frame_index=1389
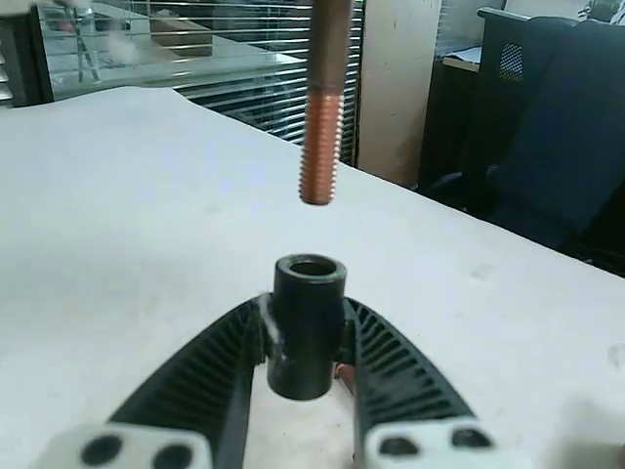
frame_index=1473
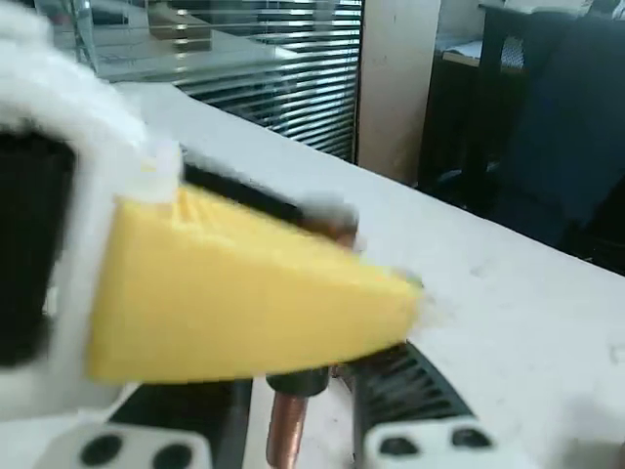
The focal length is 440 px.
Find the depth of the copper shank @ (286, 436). The copper shank @ (286, 436) has a depth from the camera of 0.134 m.
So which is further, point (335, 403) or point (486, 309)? Of the pair point (335, 403) and point (486, 309), the one farther out is point (486, 309).
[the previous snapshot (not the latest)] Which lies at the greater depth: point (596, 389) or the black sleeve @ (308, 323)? Of the pair point (596, 389) and the black sleeve @ (308, 323), the one farther out is point (596, 389).
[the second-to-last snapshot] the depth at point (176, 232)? Seen from the camera, point (176, 232) lies at a depth of 0.376 m.
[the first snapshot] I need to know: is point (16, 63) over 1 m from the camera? No.
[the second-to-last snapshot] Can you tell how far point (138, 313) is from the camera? Point (138, 313) is at a depth of 0.290 m.
